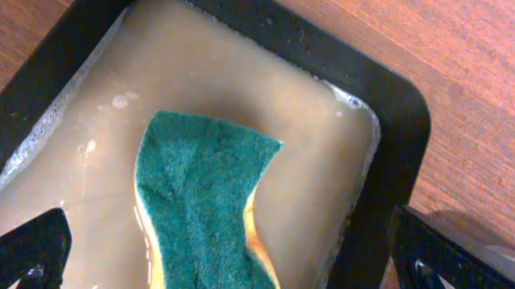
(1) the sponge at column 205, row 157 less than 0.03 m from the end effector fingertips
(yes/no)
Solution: no
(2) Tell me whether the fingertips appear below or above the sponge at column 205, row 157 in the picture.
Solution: below
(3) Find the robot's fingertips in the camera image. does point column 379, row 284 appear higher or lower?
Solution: lower
